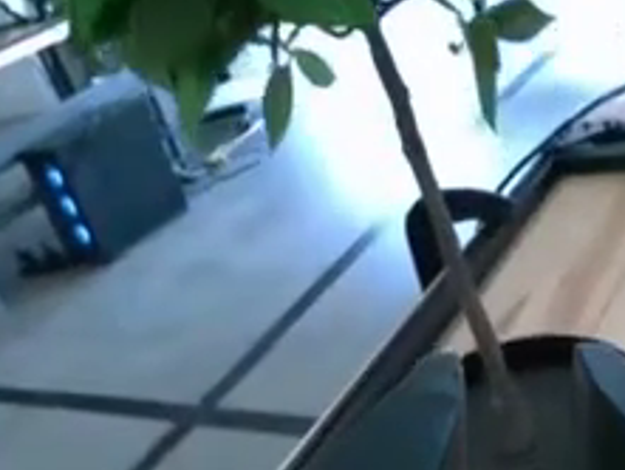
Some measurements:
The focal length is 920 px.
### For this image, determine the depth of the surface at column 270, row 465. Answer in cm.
207 centimetres.

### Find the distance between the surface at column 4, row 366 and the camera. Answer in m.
3.05 metres.

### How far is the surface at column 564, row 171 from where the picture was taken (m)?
0.85 metres.

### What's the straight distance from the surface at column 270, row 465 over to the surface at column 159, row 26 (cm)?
191 centimetres.

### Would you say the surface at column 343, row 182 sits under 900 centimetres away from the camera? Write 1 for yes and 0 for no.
1

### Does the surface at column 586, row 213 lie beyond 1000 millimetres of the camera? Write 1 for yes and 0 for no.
0

